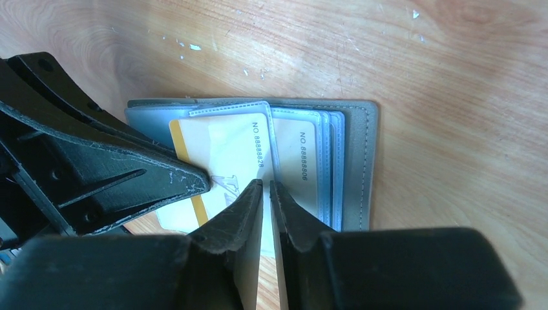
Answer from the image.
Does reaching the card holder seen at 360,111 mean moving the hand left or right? right
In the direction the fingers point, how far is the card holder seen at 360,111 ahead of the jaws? 1.0 centimetres
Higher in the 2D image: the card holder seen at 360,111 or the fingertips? the card holder seen at 360,111
